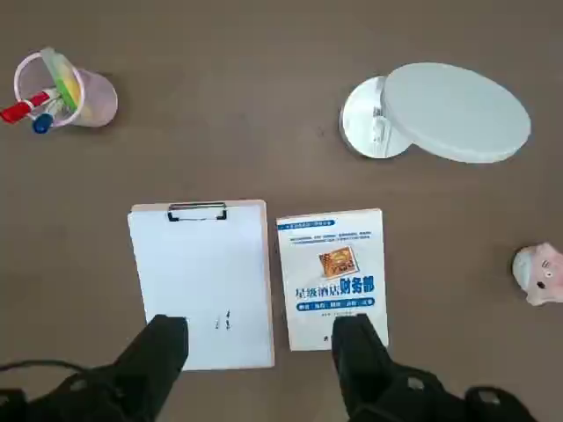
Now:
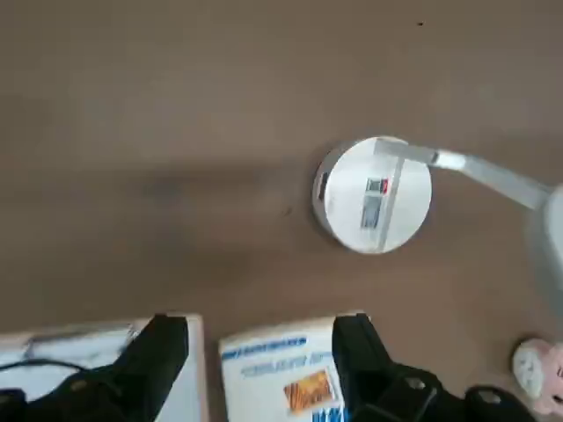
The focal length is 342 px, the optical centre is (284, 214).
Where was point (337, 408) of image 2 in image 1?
[358, 277]
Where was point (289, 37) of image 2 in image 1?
[322, 17]
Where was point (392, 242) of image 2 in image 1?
[394, 151]
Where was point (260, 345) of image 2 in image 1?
[303, 222]
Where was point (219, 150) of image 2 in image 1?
[278, 93]
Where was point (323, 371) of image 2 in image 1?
[347, 248]
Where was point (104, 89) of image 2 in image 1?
[213, 58]
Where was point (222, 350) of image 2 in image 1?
[277, 223]
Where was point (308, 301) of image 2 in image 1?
[337, 197]
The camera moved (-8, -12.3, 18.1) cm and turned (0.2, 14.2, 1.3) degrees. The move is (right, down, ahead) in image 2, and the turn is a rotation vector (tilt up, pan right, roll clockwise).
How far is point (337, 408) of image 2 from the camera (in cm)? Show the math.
Same point in image 1: (358, 277)
Lens distortion: small
Without the rotation = (358, 277) rotated by (-0.2, -14.2, -1.3) degrees = (274, 276)
Shift in y = 276 - 408 = -132 px
Pixels from centre = 276 - 214 = 62 px
Depth = (focal length × move down - pixels from centre × move ahead) / shift = (342 × (-12.3) - 62 × 18.1) / (-132) = (-4206.6 - 1122.2) / (-132) = -5328.8 / (-132) = 40.4 cm
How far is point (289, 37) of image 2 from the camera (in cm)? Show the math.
Same point in image 1: (322, 17)
Lens distortion: small
Without the rotation = (322, 17) rotated by (-0.2, -14.2, -1.3) degrees = (232, 18)
Shift in x = 232 - 289 = -57 px
Pixels from centre = 232 - 284 = -52 px
Depth = (focal length × move right - pixels from centre × move ahead) / shift = (342 × (-8) - (-52) × 18.1) / (-57) = (-2736 - (-941.2)) / (-57) = -1794.8 / (-57) = 31.5 cm
